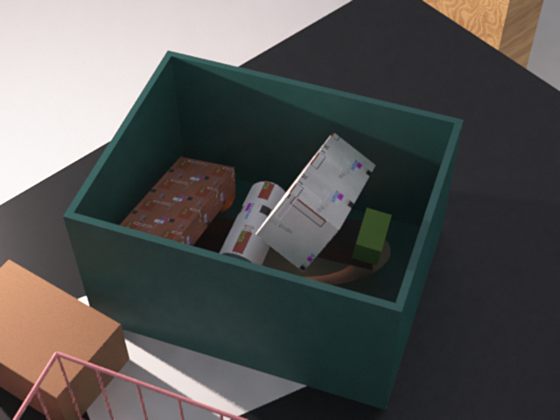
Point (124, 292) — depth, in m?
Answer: approx. 1.19 meters
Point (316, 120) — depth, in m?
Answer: approx. 1.27 meters
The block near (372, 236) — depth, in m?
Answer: approx. 1.16 meters
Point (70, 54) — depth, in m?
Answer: approx. 2.64 meters
